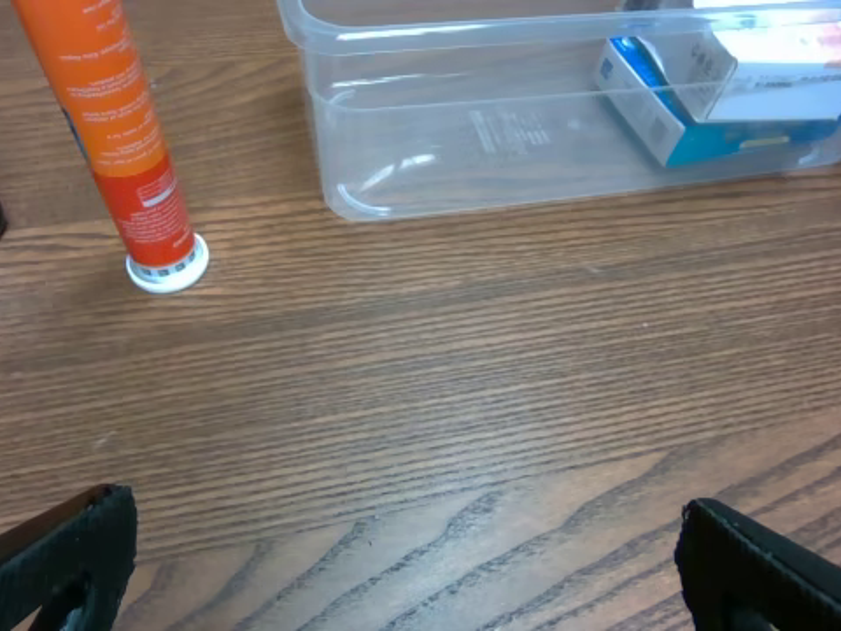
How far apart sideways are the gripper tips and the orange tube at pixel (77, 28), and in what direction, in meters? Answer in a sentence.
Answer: Measured left/right from the fingertips, the orange tube sits 0.089 metres to the left.
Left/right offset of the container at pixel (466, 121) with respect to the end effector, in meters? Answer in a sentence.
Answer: For the fingers to line up with the container at pixel (466, 121), the hand should shift 0.026 metres to the right.
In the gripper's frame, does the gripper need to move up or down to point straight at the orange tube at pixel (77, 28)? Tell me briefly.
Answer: The gripper should go up.
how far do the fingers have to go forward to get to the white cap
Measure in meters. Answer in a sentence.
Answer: The gripper's remaining advance to be level with the white cap is 0.150 metres.
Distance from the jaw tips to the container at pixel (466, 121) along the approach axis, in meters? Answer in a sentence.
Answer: The approach depth from the fingertips to the container at pixel (466, 121) is about 0.171 metres.
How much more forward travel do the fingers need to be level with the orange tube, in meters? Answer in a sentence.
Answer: In the gripper's forward direction, the gap from the tips to the orange tube measures 0.103 metres.
